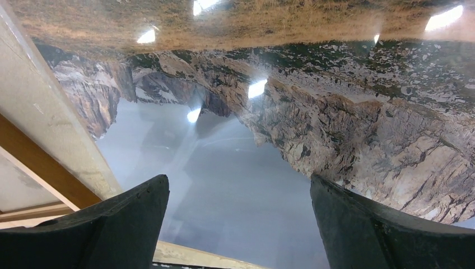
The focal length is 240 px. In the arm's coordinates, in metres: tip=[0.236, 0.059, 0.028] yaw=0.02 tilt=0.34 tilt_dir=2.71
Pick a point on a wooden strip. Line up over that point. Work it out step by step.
Wooden strip: pixel (20, 149)
Where the gripper would land: (246, 163)
Error right in the picture ≈ -0.214 m
Error up in the picture ≈ -0.035 m (as if seen from straight overhead; perspective puts the point's pixel above the landing spot)
Picture right, in the arm's axes = (cos(yaw), sin(yaw)) = (cos(0.02), sin(0.02)) = (1.000, 0.020)
Picture up, in the arm's axes = (-sin(yaw), cos(yaw)) = (-0.020, 1.000)
Move = error right × picture right + error up × picture up = -0.214 × (1.000, 0.020) + (-0.035) × (-0.020, 1.000) = (-0.213, -0.039) m
Target = tip + move = (0.236, 0.059) + (-0.213, -0.039) = (0.023, 0.020) m
Length of the move = √((-0.213)² + (-0.039)²) = 0.217 m
Lined up to begin with (within 0.02 m)? 0.217 ≥ 0.02, so no
